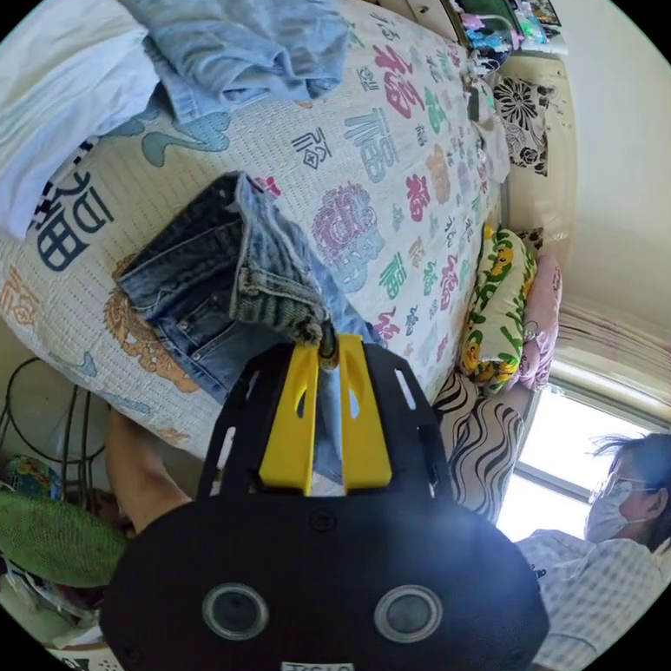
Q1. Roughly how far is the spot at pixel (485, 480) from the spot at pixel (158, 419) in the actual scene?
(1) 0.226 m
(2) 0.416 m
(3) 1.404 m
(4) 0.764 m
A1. (3)

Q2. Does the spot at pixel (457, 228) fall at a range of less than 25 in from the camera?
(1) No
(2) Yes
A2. (1)

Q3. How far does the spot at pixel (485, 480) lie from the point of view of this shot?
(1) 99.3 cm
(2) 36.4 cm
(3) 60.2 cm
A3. (1)

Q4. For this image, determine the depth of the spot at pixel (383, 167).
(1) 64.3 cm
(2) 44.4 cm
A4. (2)

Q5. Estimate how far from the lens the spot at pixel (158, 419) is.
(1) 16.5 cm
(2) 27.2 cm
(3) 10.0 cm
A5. (2)

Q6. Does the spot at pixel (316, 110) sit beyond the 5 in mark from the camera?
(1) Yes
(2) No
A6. (1)

